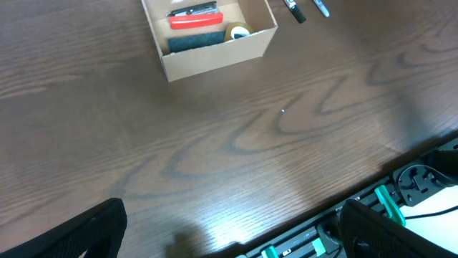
horizontal and vertical gripper correction for the container seen at x=222, y=58: 1.5 centimetres left, then 0.4 centimetres up
the container seen at x=222, y=58 range from camera: 40.7 centimetres
